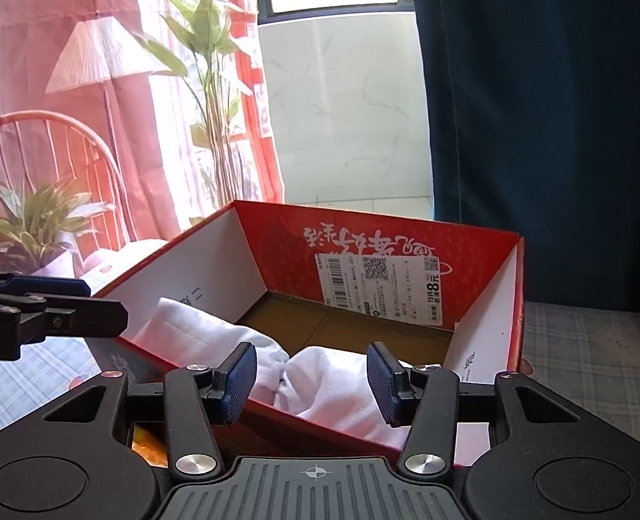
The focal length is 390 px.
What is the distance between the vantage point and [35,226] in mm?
496

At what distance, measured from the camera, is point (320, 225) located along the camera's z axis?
0.39 m

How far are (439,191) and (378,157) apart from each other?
1633 mm

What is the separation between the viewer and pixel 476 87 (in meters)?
0.36

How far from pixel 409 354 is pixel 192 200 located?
63.7 centimetres

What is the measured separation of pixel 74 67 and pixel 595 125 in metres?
0.73

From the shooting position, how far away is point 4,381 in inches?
14.05

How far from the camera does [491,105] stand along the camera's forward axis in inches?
14.33

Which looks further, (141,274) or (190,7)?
(190,7)

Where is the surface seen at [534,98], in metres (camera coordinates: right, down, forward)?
(0.220, -0.164, 0.329)

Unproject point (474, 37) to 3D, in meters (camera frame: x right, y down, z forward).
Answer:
(0.162, -0.231, 0.334)

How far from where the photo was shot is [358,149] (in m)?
1.99

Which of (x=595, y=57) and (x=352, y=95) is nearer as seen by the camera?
(x=595, y=57)

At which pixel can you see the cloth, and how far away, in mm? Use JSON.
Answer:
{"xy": [330, 384], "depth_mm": 259}

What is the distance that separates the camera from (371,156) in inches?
78.72

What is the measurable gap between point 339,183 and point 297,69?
0.66 meters

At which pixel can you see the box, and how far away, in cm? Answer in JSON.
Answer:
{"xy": [517, 306], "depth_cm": 22.4}

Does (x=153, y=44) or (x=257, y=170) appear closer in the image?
(x=153, y=44)

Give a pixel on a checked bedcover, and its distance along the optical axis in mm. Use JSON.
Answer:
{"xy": [631, 364], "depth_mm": 300}

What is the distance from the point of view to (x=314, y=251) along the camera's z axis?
0.40 m
